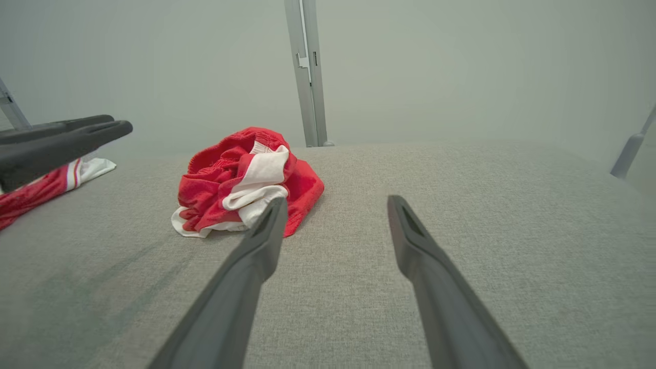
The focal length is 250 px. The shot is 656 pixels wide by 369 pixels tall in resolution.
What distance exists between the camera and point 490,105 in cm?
71.6

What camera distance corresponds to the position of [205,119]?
799mm

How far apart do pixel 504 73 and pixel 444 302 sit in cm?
82.0

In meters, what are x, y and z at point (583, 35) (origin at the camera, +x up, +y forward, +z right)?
(0.376, 0.600, 0.645)

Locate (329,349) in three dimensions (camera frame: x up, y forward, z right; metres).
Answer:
(-0.118, 0.180, 0.001)

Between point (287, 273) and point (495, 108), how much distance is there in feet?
2.534

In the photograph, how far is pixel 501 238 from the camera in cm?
24.6

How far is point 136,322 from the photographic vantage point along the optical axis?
8.08 inches

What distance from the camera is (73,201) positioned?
1.235 feet

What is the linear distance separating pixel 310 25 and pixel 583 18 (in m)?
0.680

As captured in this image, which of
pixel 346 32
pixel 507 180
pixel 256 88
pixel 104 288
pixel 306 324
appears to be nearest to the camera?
pixel 306 324

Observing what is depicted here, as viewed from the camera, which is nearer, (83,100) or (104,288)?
(104,288)

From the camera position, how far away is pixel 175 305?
0.704 ft

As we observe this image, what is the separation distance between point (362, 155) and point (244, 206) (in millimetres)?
236

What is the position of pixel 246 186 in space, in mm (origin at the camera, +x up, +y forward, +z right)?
(-2, 258, -83)

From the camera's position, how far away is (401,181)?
0.343 m

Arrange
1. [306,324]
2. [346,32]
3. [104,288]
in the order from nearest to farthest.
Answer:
[306,324] → [104,288] → [346,32]

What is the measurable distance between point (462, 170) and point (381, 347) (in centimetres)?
27.3

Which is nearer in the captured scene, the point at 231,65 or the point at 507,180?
the point at 507,180

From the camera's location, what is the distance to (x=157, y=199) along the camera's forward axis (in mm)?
353

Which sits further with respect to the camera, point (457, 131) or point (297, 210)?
point (457, 131)

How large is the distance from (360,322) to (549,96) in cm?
84.8

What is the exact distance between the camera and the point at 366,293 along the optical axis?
0.209m
